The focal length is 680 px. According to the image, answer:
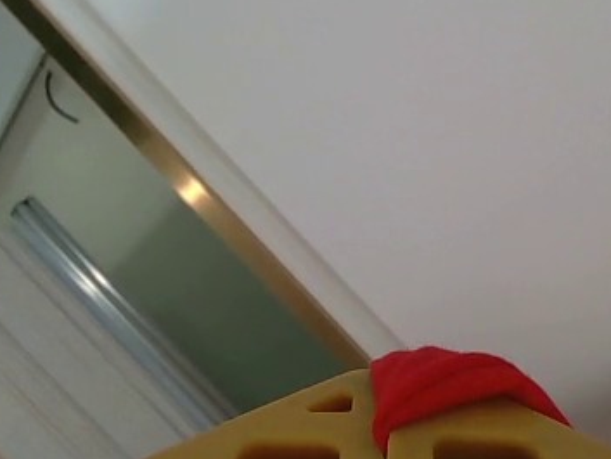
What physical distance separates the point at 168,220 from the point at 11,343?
2215 mm

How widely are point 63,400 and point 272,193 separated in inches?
15.50

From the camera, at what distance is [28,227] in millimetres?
1021

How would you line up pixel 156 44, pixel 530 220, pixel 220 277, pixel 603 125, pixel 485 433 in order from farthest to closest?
pixel 220 277
pixel 156 44
pixel 530 220
pixel 603 125
pixel 485 433

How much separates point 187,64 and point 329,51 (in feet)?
0.673

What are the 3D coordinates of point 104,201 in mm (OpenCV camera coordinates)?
(-925, -137, 3301)

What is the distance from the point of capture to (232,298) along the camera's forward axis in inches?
127.27

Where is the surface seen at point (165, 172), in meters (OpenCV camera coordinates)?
(-0.187, -0.079, 0.943)

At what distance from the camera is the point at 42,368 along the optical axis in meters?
0.971

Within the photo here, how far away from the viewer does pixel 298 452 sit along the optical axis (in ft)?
0.249

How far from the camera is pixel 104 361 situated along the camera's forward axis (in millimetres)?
1018

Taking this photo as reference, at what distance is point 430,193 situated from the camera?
2.515 feet

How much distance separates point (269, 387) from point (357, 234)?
8.918ft

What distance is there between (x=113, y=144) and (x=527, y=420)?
311.7cm

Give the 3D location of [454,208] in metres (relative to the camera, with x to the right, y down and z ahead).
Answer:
(0.169, -0.023, 0.762)

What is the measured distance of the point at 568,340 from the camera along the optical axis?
30.75 inches

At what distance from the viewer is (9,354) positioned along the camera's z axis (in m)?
0.957

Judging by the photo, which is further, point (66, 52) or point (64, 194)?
point (64, 194)

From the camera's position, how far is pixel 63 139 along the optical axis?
125.74 inches

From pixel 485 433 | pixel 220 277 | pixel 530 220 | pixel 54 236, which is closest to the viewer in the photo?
pixel 485 433

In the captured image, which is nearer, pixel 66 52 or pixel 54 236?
pixel 66 52

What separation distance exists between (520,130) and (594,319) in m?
0.240

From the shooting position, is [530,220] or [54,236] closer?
[530,220]
